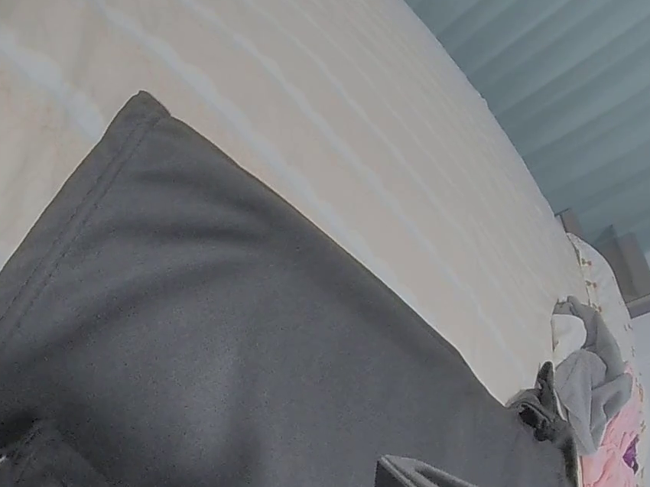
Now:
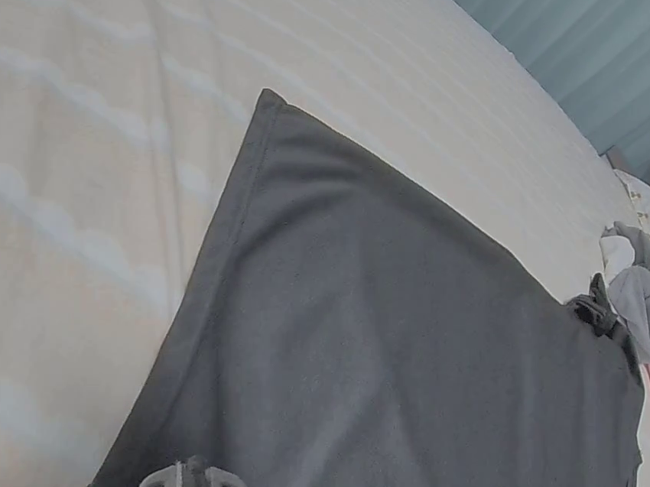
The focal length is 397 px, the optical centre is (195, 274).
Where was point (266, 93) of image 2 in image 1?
[140, 98]
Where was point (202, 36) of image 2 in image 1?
[78, 7]
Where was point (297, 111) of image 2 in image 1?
[182, 129]
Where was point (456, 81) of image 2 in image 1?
[422, 119]
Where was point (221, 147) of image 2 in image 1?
[32, 178]
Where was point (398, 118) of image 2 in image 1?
[341, 155]
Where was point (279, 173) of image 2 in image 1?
[120, 228]
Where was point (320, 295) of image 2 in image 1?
[140, 446]
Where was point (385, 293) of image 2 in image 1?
[260, 433]
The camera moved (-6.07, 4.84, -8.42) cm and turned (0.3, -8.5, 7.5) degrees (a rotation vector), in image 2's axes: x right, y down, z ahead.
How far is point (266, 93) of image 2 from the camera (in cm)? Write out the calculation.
Match in image 1: (140, 98)
Lens distortion: too large to triangulate
Estimated depth ≈ 27.2 cm
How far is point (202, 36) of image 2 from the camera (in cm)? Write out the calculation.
Match in image 1: (78, 7)
Lens distortion: too large to triangulate
Estimated depth ≈ 28.5 cm
